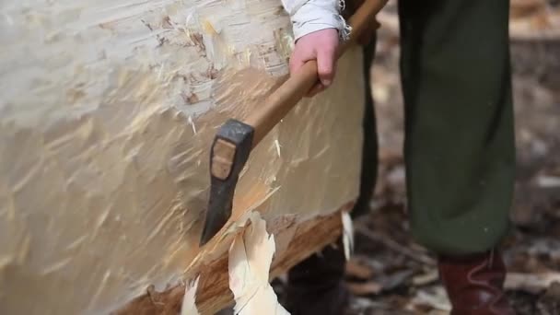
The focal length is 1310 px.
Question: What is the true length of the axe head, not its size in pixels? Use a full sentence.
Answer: Measured end to end, the axe head is approximately 0.16 m.

